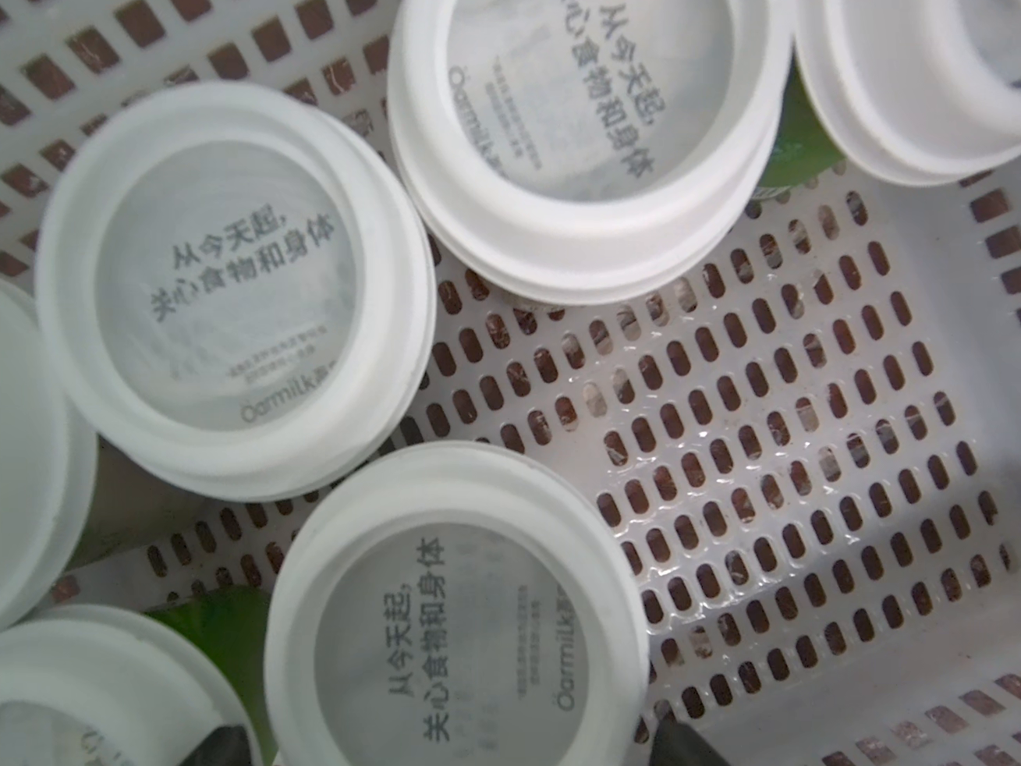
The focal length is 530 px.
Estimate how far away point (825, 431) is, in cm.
16.3
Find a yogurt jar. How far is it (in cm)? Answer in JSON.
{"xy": [458, 641], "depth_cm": 9.6}
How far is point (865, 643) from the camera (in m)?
0.164
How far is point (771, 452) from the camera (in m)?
0.164
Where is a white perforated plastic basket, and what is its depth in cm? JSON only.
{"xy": [873, 437], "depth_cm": 16.2}
